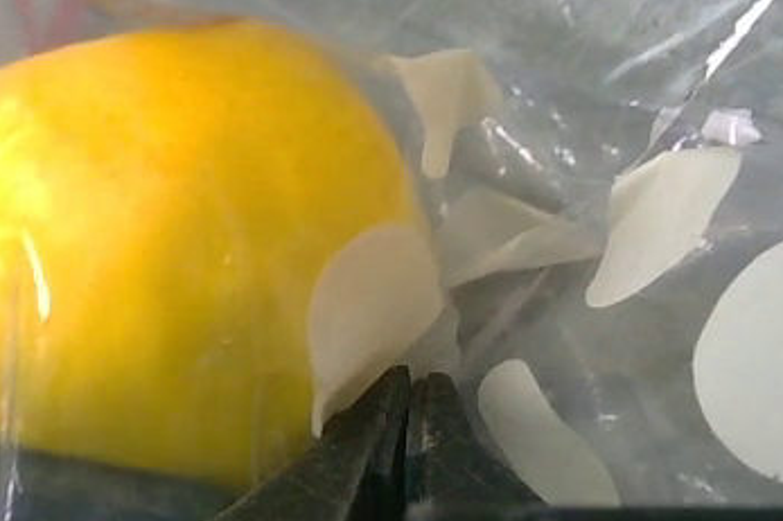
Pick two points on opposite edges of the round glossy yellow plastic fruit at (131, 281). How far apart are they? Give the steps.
Actual size ≈ 5.5 cm
Endpoints: (97, 458), (181, 31)
Size in the image = √((181 − 97)² + (458 − 31)²) = 435 px
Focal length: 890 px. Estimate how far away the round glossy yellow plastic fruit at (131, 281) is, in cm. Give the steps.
Distance from the camera = focal length × actual size / size in the image = 890 × 5.5 / 435 = 11.3 cm
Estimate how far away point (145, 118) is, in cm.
10.7
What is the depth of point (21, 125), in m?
0.107
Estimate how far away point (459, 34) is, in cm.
16.5
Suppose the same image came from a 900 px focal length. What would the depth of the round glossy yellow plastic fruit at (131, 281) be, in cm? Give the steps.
Distance from the camera = focal length × actual size / size in the image = 900 × 5.5 / 435 = 11.4 cm
